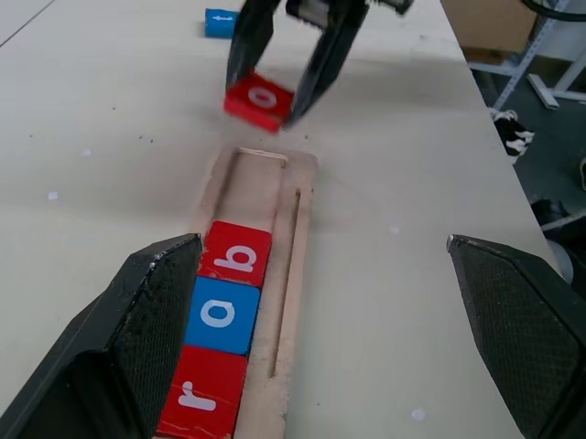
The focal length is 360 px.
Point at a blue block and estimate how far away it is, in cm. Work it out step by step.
Position in the image: (222, 315)
Edges: (215, 350), (229, 282)
Size in pixels = sqrt((229 - 215)^2 + (350 - 282)^2) = 69 px
Real size ≈ 2.9 cm
Depth = focal length * real size / size in pixels = 360 * 2.9 / 69 = 15.1 cm
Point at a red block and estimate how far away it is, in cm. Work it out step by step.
Position in the image: (257, 101)
Edges: (232, 88), (287, 115)
Size in pixels = sqrt((287 - 232)^2 + (115 - 88)^2) = 61 px
Real size ≈ 3.1 cm
Depth = focal length * real size / size in pixels = 360 * 3.1 / 61 = 18.3 cm
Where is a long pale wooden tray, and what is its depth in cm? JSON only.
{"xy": [259, 189], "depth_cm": 20.4}
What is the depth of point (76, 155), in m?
0.21
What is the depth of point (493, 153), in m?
0.26
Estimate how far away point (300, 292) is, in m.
0.17
